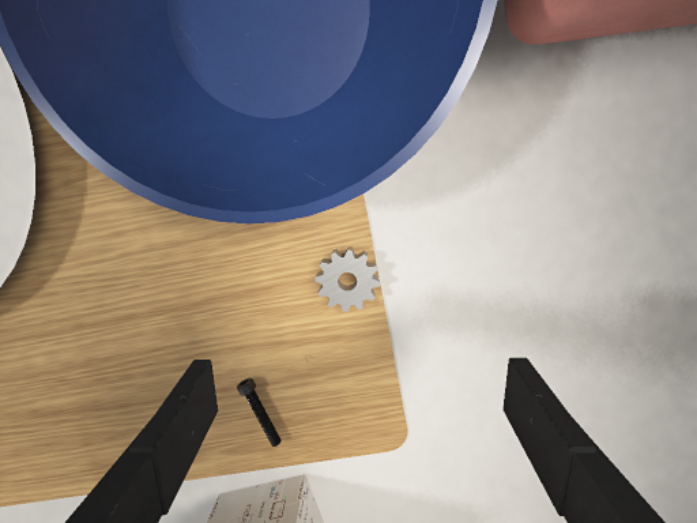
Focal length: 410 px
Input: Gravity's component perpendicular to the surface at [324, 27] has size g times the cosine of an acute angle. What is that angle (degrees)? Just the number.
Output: 0
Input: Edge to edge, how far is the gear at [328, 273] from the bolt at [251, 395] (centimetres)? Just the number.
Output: 6.0
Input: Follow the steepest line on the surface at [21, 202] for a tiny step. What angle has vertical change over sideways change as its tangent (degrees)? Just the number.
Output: 25
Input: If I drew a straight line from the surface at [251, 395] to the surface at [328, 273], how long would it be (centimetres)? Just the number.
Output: 8.0
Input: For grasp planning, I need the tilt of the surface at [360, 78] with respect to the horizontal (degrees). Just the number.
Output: 50
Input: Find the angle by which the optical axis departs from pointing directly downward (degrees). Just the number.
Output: 14
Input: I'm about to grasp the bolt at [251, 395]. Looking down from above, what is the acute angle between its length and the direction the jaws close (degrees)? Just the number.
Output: 68
